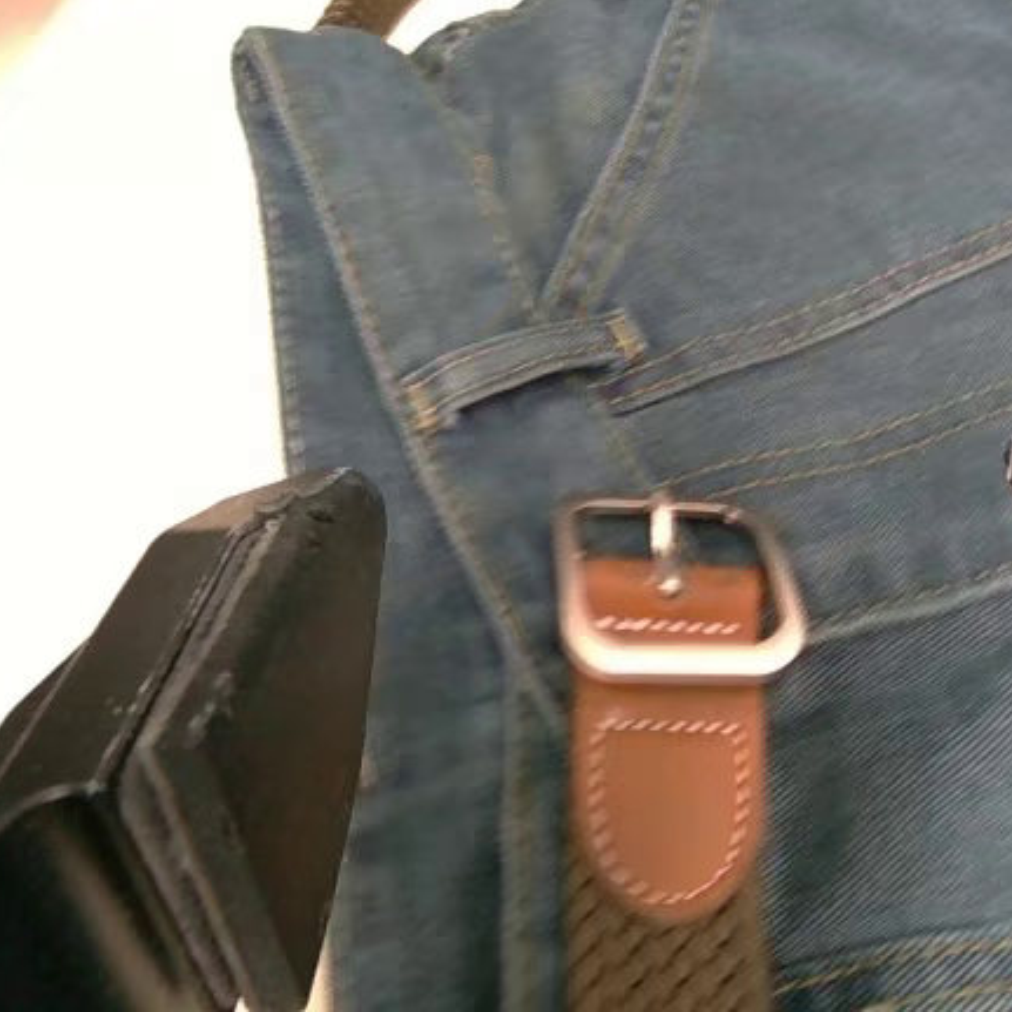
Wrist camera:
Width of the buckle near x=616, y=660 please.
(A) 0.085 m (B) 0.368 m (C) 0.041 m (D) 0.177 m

C

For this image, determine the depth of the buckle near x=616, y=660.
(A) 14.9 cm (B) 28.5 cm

A

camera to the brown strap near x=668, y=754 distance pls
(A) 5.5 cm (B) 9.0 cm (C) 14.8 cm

C

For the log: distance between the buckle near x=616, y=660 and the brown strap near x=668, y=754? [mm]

17 mm

